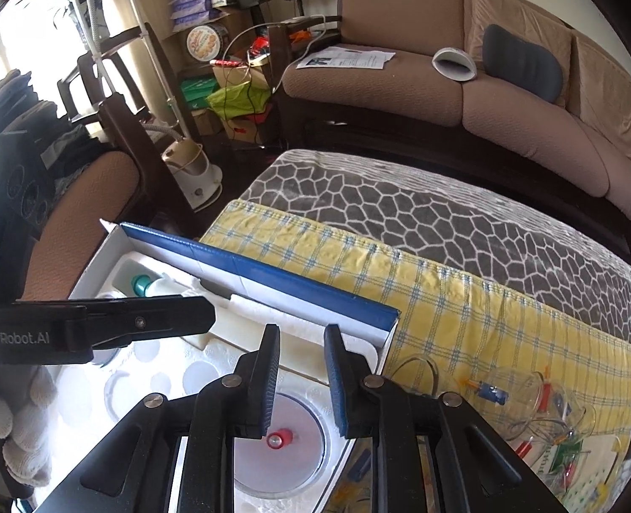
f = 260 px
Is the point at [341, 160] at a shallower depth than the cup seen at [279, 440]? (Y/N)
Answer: N
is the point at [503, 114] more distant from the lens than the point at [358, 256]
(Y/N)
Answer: Y
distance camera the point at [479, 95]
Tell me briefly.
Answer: The depth is 22.3 inches.
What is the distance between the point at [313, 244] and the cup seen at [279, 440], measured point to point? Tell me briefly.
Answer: It comes to 8.0 inches.
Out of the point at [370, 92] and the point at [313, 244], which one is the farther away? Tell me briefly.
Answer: The point at [370, 92], by depth.
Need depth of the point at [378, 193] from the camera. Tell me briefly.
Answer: Approximately 12.9 inches.
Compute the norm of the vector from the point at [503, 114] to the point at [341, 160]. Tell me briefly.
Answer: Around 24.7 inches, point to point.
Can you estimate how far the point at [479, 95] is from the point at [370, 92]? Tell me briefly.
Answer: 14.1 inches
